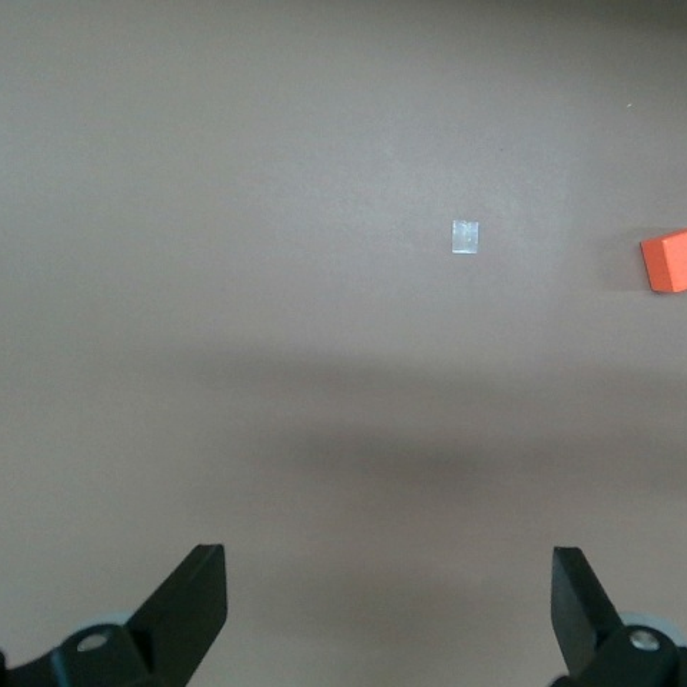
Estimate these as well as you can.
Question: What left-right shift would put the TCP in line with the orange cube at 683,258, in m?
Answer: That's 0.236 metres to the right.

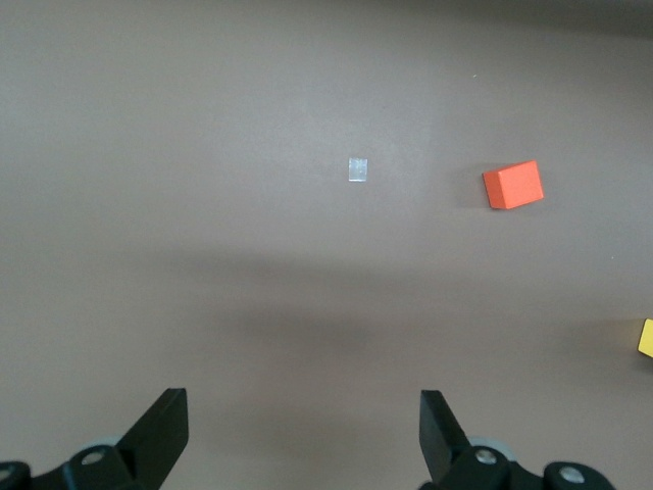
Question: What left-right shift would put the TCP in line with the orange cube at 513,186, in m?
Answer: That's 0.237 metres to the right.

